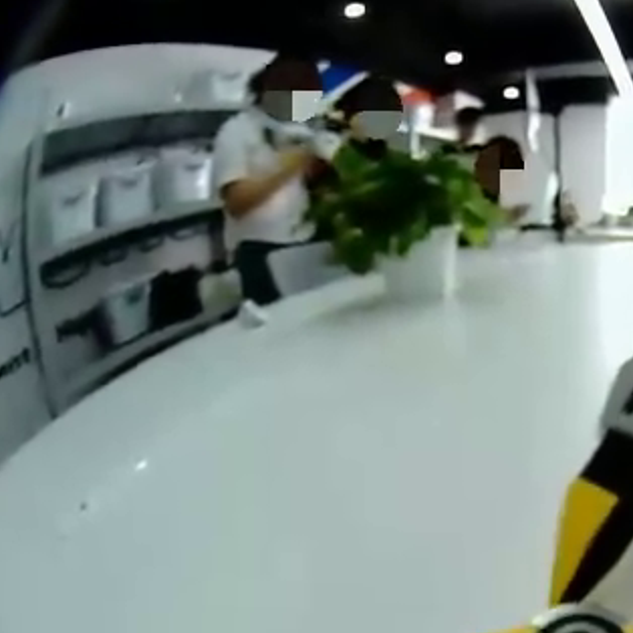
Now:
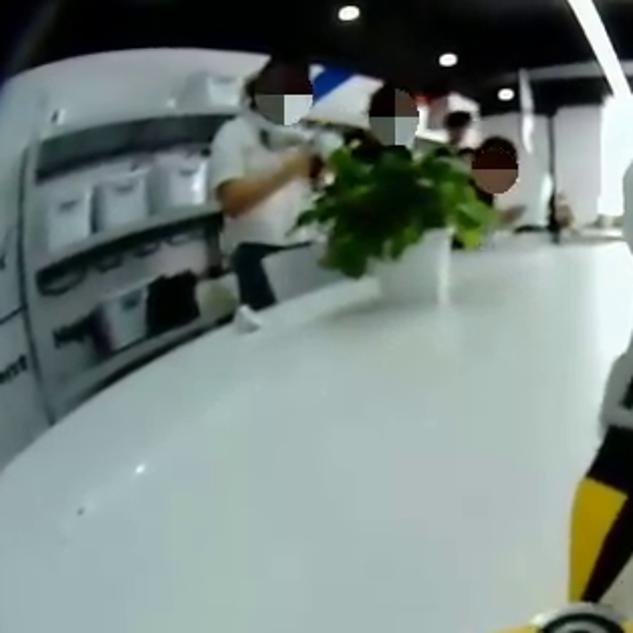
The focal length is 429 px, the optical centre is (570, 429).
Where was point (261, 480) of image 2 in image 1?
[265, 476]
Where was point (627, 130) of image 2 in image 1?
out of view
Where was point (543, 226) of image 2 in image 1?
[548, 225]
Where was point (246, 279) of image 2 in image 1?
[249, 275]
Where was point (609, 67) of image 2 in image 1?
[615, 66]
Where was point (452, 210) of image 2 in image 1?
[458, 208]
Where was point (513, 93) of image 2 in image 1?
[518, 91]
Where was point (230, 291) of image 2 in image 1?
[234, 287]
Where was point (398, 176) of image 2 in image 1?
[405, 172]
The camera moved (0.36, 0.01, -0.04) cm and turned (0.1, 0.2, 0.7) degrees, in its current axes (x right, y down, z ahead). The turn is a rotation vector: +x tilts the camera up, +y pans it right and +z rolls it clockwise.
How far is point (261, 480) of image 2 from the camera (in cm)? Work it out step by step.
In image 1: (265, 476)
Lens distortion: too large to triangulate
Depth ≈ 22.6 cm
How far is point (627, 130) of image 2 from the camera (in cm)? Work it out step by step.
In image 1: out of view, so can't triangulate
Depth ≈ 406.7 cm
